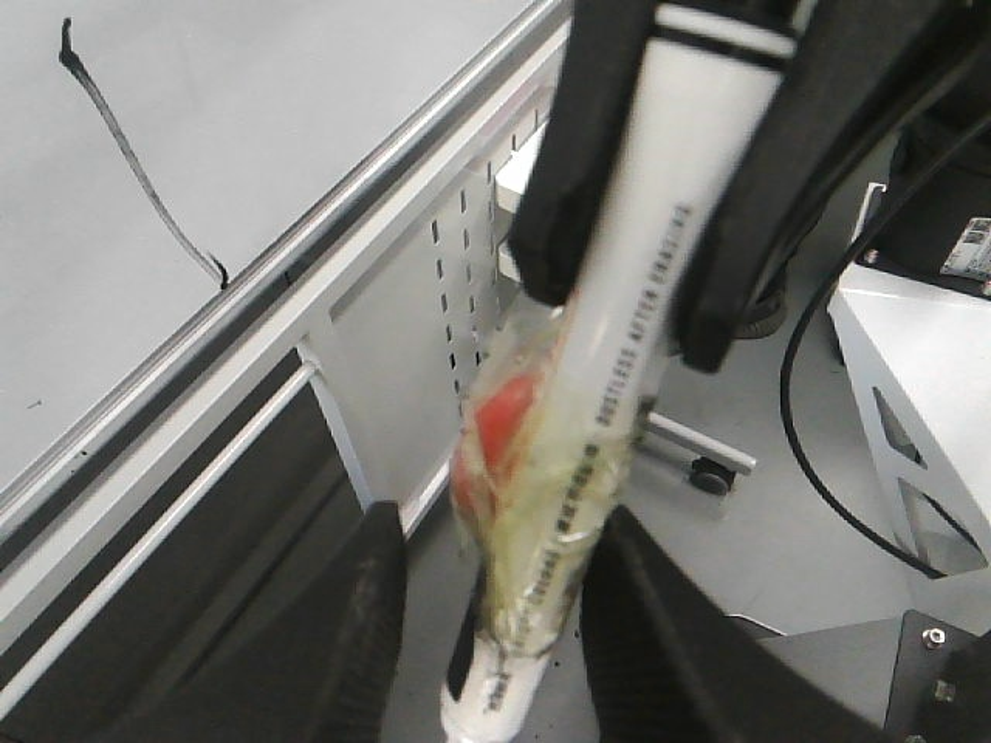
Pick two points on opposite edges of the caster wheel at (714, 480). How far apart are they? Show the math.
Physical size ~ 6.8 cm
Edges: (691, 469), (731, 488)
Size in pixels = sqrt((731 - 691)**2 + (488 - 469)**2) = 44 px
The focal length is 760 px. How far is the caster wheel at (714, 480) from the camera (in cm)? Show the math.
Depth = focal length * physical size / size in pixels = 760 * 6.8 / 44 = 117.5 cm
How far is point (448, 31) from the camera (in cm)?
49.1
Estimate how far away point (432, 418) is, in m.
0.727
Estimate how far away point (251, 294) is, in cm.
41.5
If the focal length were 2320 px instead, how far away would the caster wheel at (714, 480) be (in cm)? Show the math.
Depth = focal length * physical size / size in pixels = 2320 * 6.8 / 44 = 358.5 cm
